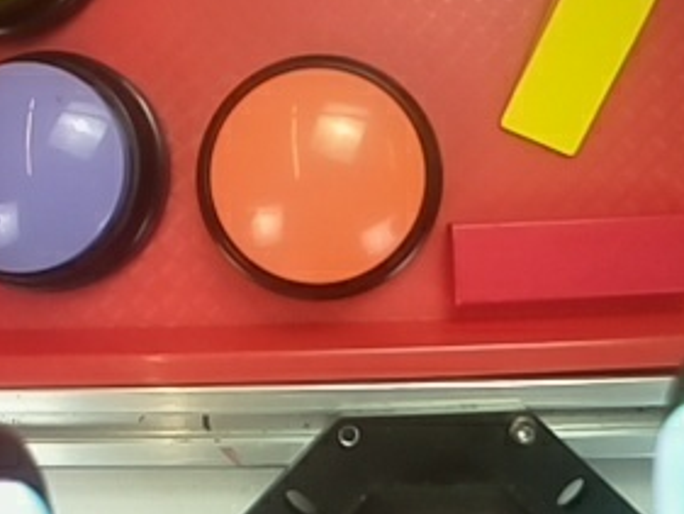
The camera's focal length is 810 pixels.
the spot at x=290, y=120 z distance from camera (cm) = 26
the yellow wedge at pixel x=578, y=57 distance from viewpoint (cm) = 28
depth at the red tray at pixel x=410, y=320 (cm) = 29
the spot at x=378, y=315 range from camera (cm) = 29
